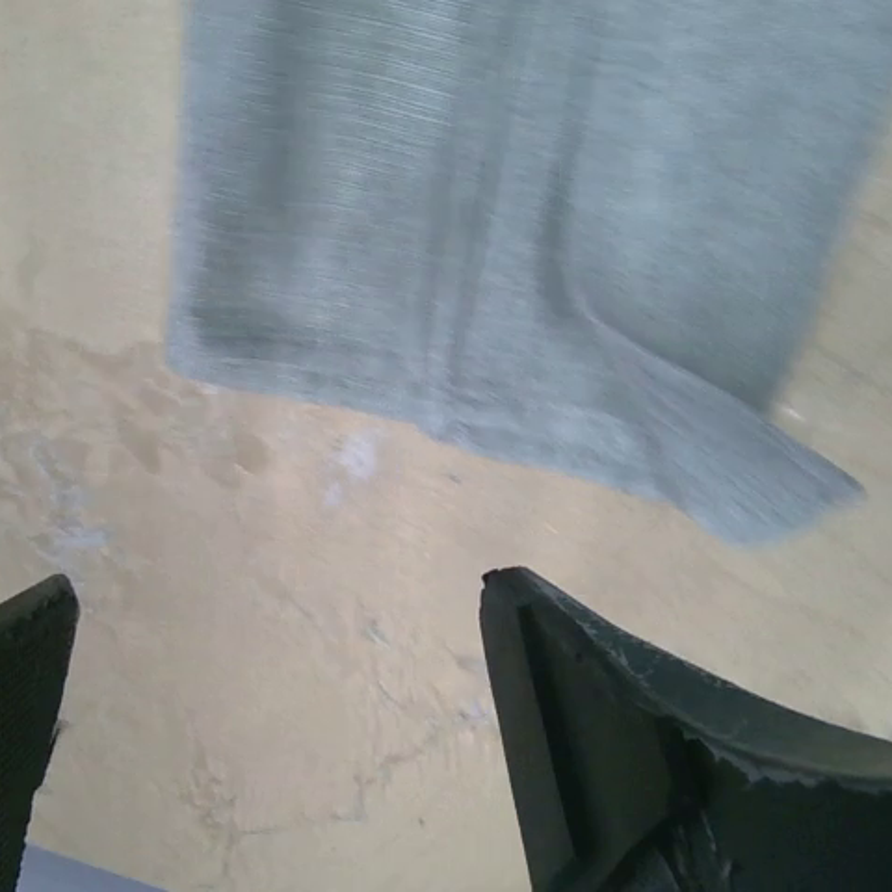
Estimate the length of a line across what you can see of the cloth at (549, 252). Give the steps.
Real size ≈ 16.8 cm
Edges: (177, 228), (822, 270)
Size in pixels = √((822 − 177)² + (270 − 228)²) = 646 px
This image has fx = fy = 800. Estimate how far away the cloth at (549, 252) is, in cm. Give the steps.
Depth = focal length × real size ÷ size in pixels = 800 × 16.8 ÷ 646 = 20.8 cm
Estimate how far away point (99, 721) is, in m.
0.35
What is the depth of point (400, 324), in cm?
22.6
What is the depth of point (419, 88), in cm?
19.4
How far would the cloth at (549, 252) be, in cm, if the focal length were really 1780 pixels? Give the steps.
Depth = focal length × real size ÷ size in pixels = 1780 × 16.8 ÷ 646 = 46.3 cm
